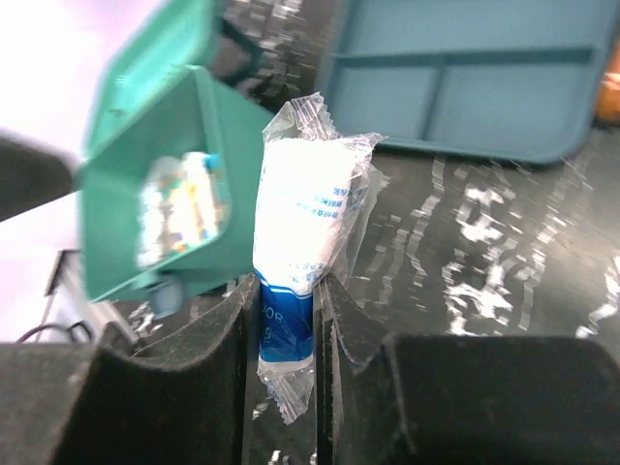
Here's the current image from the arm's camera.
[request] Estimate the distance from the camera to the point at (580, 279). (Unit: millimetres) Just the number.
[reply] 248
[request] Which sits in front relative to the camera, the point at (333, 449) or the wrapped roll at (308, 207)?
[reply] point at (333, 449)
[request] What's the camera's distance to the point at (354, 315)? (Unit: millimetres) Just the number.
[reply] 97
[request] Calculate the distance from the wrapped roll at (308, 207) to the point at (580, 279). (Unit: millimetres) Just the number.
[reply] 226
[request] Estimate depth: the point at (67, 64). (Unit: millimetres) Just the number.
[reply] 563
